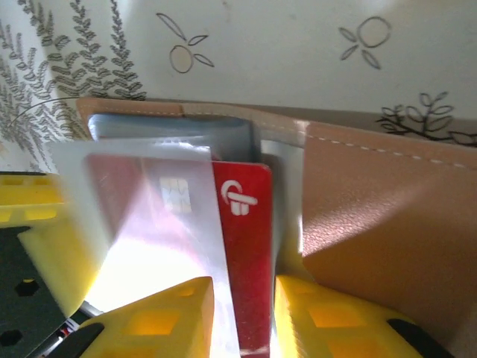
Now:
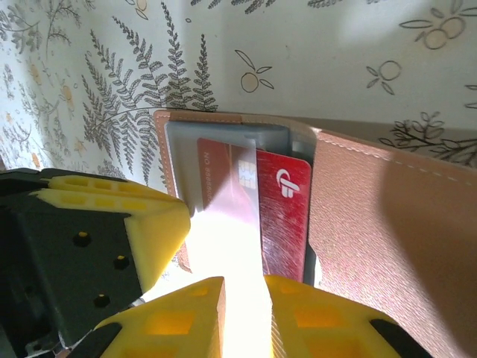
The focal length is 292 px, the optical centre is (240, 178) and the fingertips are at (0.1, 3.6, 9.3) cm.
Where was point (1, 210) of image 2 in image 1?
out of view
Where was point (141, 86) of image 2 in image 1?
[51, 70]
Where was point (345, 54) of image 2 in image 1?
[307, 11]
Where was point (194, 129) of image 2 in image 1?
[125, 125]
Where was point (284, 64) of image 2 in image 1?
[223, 30]
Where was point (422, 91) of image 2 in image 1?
[423, 61]
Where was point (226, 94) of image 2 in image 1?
[154, 76]
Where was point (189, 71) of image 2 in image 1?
[104, 47]
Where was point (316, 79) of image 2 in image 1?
[269, 50]
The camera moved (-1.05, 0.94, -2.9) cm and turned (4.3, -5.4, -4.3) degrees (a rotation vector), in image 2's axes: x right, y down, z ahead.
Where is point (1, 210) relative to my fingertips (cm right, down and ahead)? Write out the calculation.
Same point in image 1: out of view, so can't triangulate
Estimated depth ≈ 9.7 cm
Right of the camera = (x - centre x) × depth / focal length = (1 - 240) × 9.7 / 292 = -7.9 cm
Down from the camera = (y - centre y) × depth / focal length = (210 - 178) × 9.7 / 292 = 1.1 cm
From the fingertips = (right, down, depth) - fingertips = (-7.9, 1.1, 9.7) - (0.1, 3.6, 9.3) = (-8.0, -2.5, 0.4) cm
Is that point where the fingertips would close? no
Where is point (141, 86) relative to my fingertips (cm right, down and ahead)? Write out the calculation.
Same point in image 1: (51, 70)
Lens distortion: small
With the camera's turn undone = (51, 70) rotated by (-4.3, 5.4, 4.3) degrees = (99, 87)
Parallax in x = 99 - 141 = -42 px
Pixels from centre = 99 - 240 = -141 px
Depth = (focal length × move right - pixels from centre × move ahead) / parallax = (292 × (-1.05) - (-141) × (-2.9)) / (-42) = (-306.6 - 408.9) / (-42) = -715.5 / (-42) = 17.0 cm
Right of the camera = (x - centre x) × depth / focal length = (141 - 240) × 17.0 / 292 = -5.8 cm
Down from the camera = (y - centre y) × depth / focal length = (86 - 178) × 17.0 / 292 = -5.4 cm
From the fingertips = (right, down, depth) - fingertips = (-5.8, -5.4, 17.0) - (0.1, 3.6, 9.3) = (-5.9, -9.0, 7.7) cm
Is that point where the fingertips would close? no
